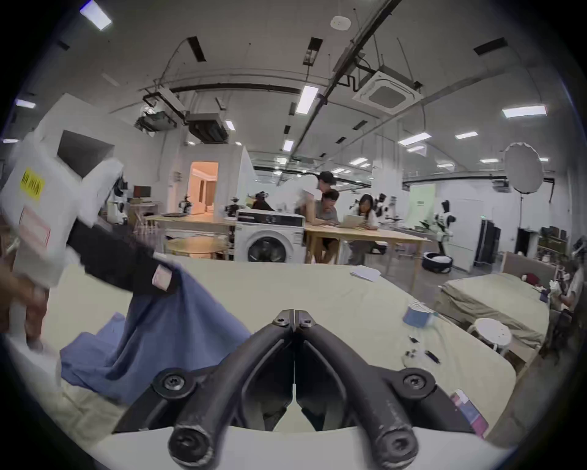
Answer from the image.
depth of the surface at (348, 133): 7628 millimetres
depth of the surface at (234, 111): 6127 millimetres
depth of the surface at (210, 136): 4778 millimetres
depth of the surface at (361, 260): 2291 millimetres
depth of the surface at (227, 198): 5886 millimetres
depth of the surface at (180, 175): 5339 millimetres
